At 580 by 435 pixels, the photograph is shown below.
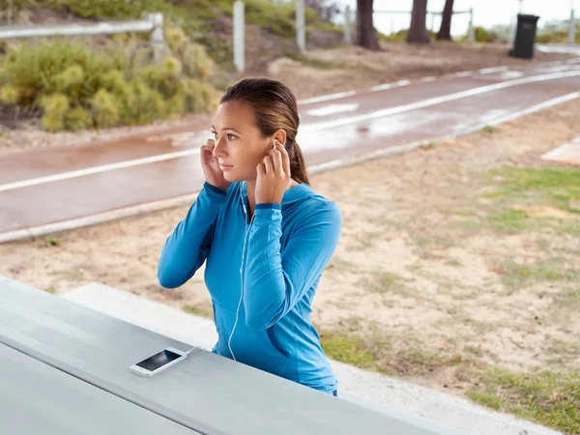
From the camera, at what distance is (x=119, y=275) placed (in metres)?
5.20

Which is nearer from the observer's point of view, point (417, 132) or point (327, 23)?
point (417, 132)

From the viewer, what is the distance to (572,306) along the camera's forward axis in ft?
15.5

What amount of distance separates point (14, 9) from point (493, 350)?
11.5 meters

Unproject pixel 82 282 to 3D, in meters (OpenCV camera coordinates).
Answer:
(-1.39, 0.44, 5.04)

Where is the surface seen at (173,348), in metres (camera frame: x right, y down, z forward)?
(-0.30, 0.33, 1.90)

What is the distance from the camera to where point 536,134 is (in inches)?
400

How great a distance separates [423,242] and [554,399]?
248cm

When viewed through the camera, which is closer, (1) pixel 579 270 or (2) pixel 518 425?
(2) pixel 518 425

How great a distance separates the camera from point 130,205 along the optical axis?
22.0 feet

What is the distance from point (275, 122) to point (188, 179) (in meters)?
5.51

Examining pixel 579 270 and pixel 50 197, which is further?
pixel 50 197

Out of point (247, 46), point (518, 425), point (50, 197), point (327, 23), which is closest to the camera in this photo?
point (518, 425)

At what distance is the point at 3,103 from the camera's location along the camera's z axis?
9953mm

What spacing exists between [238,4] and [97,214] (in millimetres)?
9206

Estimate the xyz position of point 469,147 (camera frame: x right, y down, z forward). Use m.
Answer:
(2.24, -0.88, 9.37)

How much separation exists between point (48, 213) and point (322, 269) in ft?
15.2

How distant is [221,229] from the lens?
237cm

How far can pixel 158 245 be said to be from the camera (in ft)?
19.1

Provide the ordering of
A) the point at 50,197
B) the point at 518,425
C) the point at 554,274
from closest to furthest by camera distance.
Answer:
the point at 518,425
the point at 554,274
the point at 50,197

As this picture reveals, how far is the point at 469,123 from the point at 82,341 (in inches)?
382

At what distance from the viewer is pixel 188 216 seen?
93.7 inches

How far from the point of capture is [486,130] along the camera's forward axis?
10320mm
